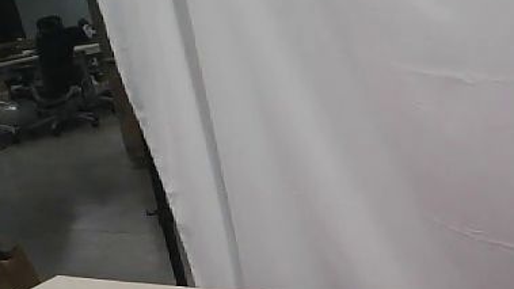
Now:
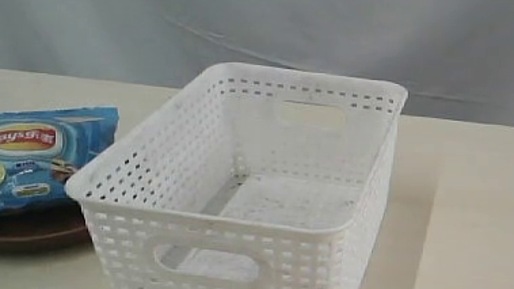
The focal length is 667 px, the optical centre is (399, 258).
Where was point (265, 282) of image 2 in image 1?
out of view
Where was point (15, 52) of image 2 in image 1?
[310, 256]
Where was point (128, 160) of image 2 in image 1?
out of view
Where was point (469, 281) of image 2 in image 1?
out of view
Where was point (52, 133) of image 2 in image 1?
out of view
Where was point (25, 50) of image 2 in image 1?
[317, 255]
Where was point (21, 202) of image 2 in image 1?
out of view
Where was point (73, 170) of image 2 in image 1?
out of view
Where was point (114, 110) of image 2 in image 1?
out of view
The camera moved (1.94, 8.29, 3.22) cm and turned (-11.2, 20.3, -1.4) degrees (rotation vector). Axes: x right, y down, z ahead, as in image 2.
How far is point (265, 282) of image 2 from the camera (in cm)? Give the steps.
Match in image 1: out of view, so can't triangulate
Depth ≈ 34.2 cm
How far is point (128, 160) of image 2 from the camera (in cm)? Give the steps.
Match in image 1: out of view, so can't triangulate
Depth ≈ 38.3 cm
